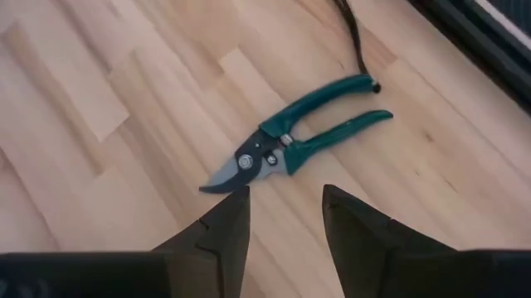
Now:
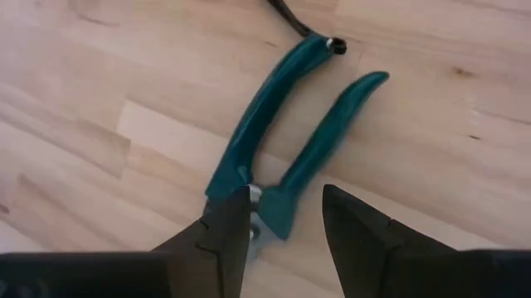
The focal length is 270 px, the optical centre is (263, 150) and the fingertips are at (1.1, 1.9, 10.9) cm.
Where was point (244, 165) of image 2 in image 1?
[290, 121]
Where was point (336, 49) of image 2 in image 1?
[374, 89]
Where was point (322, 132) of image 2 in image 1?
[341, 127]
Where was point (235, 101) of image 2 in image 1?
[302, 84]
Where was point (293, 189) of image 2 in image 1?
[308, 151]
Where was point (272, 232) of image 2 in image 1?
[285, 167]
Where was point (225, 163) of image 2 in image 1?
[280, 115]
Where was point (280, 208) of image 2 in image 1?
[296, 156]
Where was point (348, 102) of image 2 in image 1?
[365, 119]
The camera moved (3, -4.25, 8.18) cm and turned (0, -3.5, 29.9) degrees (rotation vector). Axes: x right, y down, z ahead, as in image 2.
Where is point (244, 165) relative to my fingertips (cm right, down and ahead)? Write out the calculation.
Match in image 1: (290, 121)
Lens distortion: small
Corrected for the turn = (290, 121) rotated by (0, 3.5, -29.9) degrees = (288, 107)
Disparity in y = 107 - 165 = -58 px
Pixels from centre = 107 - 150 = -43 px
Depth = (focal length * move down - pixels from centre * move ahead) / disparity = (270 * (-4.25) - (-43) * 8.18) / (-58) = (-1147.5 - (-351.74)) / (-58) = -795.76 / (-58) = 13.7 cm
Right of the camera = (x - centre x) * depth / focal length = (244 - 263) * 13.7 / 270 = -1.0 cm
Down from the camera = (y - centre y) * depth / focal length = (165 - 150) * 13.7 / 270 = 0.8 cm
From the fingertips = (right, down, depth) - fingertips = (-1.0, 0.8, 13.7) - (1.1, 1.9, 10.9) = (-2.1, -1.1, 2.8) cm
Would closing now pinch that exact spot? no
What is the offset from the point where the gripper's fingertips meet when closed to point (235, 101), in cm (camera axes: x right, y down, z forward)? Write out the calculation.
Match in image 1: (302, 84)
Lens distortion: small
Corrected for the turn = (302, 84) rotated by (0, 3.5, -29.9) degrees = (280, 69)
Disparity in x = 280 - 235 = 45 px
Pixels from centre = 280 - 263 = 17 px
Depth = (focal length * move right - pixels from centre * move ahead) / disparity = (270 * 3 - 17 * 8.18) / 45 = (810 - 139.06) / 45 = 670.94 / 45 = 14.9 cm
Right of the camera = (x - centre x) * depth / focal length = (235 - 263) * 14.9 / 270 = -1.5 cm
Down from the camera = (y - centre y) * depth / focal length = (101 - 150) * 14.9 / 270 = -2.7 cm
From the fingertips = (right, down, depth) - fingertips = (-1.5, -2.7, 14.9) - (1.1, 1.9, 10.9) = (-2.6, -4.6, 4.0) cm
Would closing now pinch that exact spot? no
